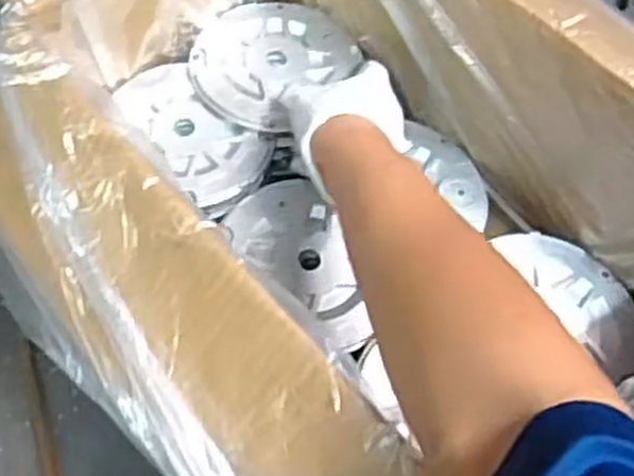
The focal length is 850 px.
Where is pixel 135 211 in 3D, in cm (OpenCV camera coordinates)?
(-10.6, -1.5, 48.1)

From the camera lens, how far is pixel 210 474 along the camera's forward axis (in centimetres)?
47.0

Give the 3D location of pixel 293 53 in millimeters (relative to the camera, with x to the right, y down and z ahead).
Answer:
(-21, -150, 684)

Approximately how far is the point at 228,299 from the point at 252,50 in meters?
0.287

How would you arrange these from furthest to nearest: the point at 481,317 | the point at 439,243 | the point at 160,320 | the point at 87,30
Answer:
the point at 87,30 > the point at 160,320 > the point at 439,243 > the point at 481,317

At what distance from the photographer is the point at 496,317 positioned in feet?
1.262

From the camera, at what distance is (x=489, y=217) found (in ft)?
2.223

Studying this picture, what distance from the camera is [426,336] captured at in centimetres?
40.4

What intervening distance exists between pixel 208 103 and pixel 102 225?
0.197 meters

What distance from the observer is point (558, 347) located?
1.218 ft

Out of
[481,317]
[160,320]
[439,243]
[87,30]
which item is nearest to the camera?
[481,317]

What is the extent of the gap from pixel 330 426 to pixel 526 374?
0.120m

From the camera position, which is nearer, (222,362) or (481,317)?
(481,317)

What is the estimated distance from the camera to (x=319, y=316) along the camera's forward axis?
23.56 inches

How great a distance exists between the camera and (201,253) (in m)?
0.467

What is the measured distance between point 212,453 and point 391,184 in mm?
176

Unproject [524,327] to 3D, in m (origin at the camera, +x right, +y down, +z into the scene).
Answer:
(0.085, 0.037, 0.376)

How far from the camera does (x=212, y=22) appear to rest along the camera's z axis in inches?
27.26

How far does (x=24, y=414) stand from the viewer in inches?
24.83

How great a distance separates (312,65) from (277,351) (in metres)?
0.303

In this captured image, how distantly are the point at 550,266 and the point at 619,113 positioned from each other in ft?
0.458
